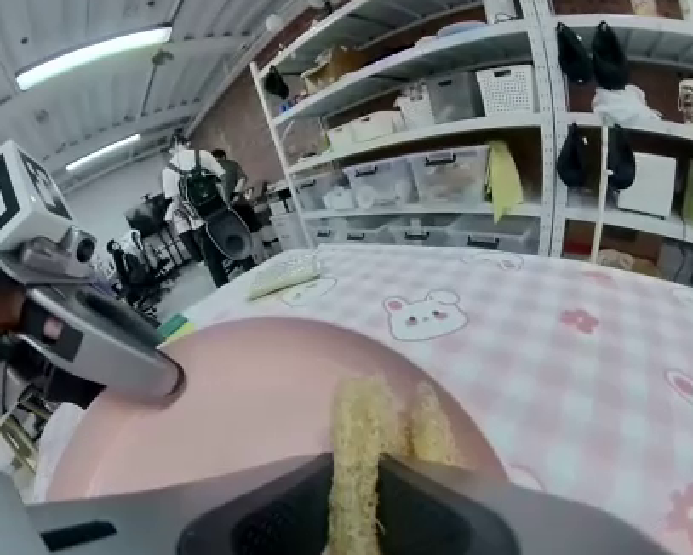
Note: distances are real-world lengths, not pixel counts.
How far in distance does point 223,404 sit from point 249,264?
8.101 feet

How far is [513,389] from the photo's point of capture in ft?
0.455

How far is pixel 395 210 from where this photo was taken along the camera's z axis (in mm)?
1623

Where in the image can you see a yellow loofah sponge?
(356, 487)

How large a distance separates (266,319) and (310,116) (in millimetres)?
2460

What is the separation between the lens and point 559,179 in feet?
3.072

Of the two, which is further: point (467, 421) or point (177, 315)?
point (177, 315)

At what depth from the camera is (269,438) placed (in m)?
0.131

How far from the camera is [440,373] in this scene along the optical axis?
17.0cm

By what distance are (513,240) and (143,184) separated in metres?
6.163

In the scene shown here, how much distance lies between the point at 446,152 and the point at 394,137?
14.32 inches

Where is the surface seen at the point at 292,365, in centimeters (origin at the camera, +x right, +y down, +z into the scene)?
(-3.4, 5.3, 14.7)

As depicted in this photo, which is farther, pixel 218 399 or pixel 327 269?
pixel 327 269

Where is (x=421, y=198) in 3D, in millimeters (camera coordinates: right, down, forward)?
(433, -474, 1477)

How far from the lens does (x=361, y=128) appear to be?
1534mm

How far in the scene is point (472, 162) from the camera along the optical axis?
1185 millimetres

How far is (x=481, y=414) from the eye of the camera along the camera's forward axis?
13.1 cm

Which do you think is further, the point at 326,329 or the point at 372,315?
the point at 372,315
